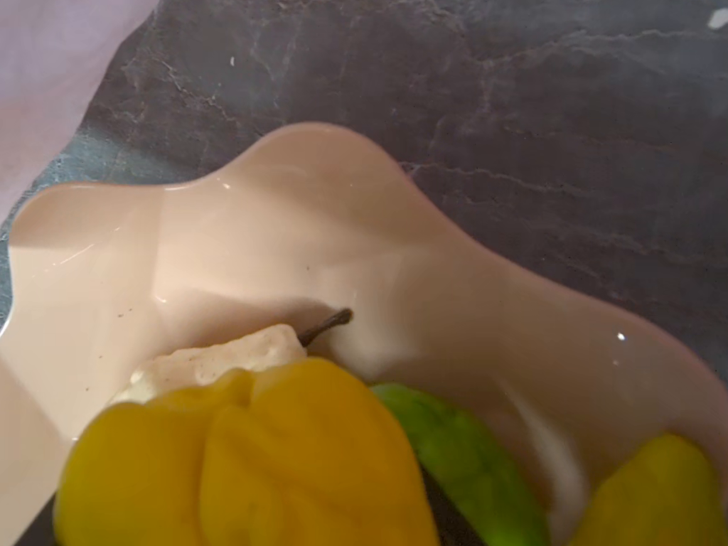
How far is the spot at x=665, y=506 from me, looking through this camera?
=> 12.4 centimetres.
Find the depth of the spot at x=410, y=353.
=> 17.1 centimetres.
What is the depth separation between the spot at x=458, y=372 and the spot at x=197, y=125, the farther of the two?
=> 3.4 centimetres.
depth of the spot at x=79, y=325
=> 16.3 centimetres.
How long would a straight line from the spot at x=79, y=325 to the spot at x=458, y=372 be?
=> 13.3 centimetres.
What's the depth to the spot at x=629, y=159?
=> 19.0 centimetres.
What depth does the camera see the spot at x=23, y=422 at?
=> 16.6 centimetres.
